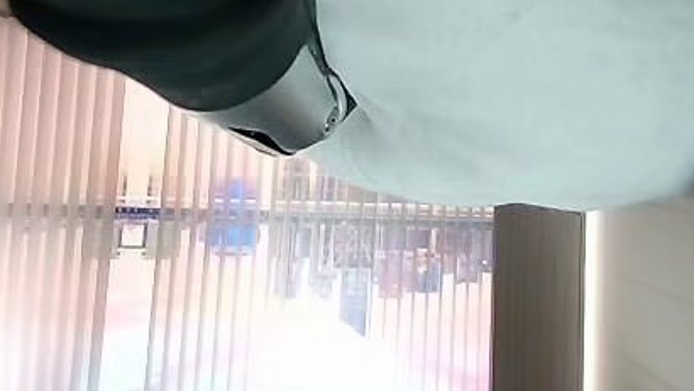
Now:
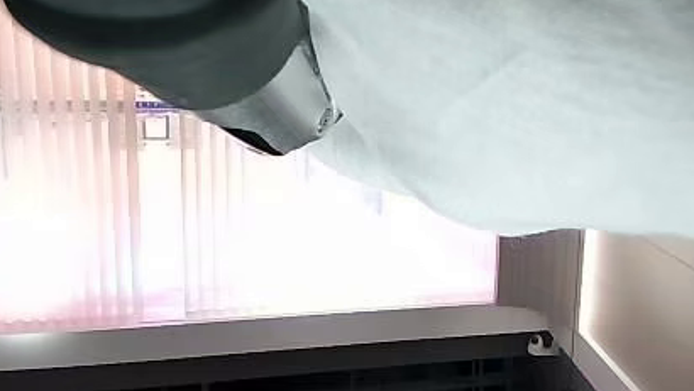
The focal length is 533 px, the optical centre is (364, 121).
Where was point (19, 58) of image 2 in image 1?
[2, 158]
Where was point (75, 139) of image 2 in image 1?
[46, 246]
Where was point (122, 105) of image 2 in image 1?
[101, 211]
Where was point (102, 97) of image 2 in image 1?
[81, 202]
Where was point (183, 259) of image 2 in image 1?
[146, 386]
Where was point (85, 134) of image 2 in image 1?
[57, 241]
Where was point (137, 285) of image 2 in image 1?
out of view
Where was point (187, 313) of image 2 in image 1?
out of view
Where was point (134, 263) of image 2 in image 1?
[91, 388]
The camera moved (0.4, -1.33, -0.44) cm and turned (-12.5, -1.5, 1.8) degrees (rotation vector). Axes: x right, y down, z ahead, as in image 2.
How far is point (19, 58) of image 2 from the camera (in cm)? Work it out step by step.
In image 1: (2, 158)
Lens distortion: small
Corrected for the turn = (2, 158) rotated by (12.5, 1.5, -1.8) degrees = (19, 53)
Parallax in y = 53 − 58 = -5 px, too small to triangulate
Estimated depth ≈ 156.1 cm
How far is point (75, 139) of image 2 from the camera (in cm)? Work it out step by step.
In image 1: (46, 246)
Lens distortion: small
Corrected for the turn = (46, 246) rotated by (12.5, 1.5, -1.8) degrees = (75, 136)
Parallax in y = 136 − 139 = -3 px, too small to triangulate
Estimated depth ≈ 164.4 cm
